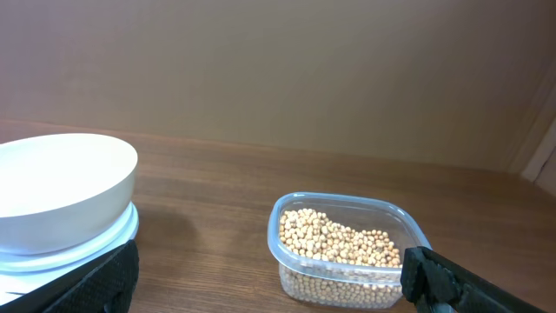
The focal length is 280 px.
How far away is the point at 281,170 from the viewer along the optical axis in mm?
540

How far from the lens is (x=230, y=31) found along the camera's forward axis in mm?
537

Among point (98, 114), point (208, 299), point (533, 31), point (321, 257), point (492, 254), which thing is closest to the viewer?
point (321, 257)

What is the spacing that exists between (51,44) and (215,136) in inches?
14.68

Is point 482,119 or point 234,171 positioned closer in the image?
point 234,171

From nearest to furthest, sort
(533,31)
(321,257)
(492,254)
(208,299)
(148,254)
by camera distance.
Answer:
1. (321,257)
2. (208,299)
3. (148,254)
4. (492,254)
5. (533,31)

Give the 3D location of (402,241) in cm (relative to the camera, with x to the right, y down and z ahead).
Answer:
(14.3, 9.5, 31.4)

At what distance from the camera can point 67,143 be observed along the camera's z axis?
35.3 cm

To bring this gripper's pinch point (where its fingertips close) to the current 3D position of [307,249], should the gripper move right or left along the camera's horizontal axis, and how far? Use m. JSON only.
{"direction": "right", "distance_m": 0.031}

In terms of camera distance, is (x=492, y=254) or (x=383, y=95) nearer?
(x=492, y=254)

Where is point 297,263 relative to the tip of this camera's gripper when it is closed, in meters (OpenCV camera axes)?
(0.020, 0.060, 0.152)

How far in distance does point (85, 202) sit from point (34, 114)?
0.556 metres

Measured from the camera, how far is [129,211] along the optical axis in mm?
334

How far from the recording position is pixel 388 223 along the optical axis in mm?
334

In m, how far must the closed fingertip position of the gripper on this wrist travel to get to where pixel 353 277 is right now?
0.175

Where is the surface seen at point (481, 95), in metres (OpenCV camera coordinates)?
(0.417, -0.123, 0.563)

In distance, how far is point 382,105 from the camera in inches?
22.99

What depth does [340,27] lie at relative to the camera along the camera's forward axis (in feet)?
1.716

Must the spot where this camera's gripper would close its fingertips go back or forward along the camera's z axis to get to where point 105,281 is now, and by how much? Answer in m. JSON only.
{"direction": "back", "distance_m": 0.019}

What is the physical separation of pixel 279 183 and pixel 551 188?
1.846ft

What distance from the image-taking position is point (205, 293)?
0.955 feet

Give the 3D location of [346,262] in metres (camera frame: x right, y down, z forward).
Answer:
(0.071, 0.105, 0.279)

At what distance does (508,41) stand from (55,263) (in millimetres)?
759

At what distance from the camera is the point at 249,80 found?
576 millimetres

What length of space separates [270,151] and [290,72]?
17.0 centimetres

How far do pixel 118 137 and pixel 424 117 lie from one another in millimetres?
654

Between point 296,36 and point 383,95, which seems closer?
point 296,36
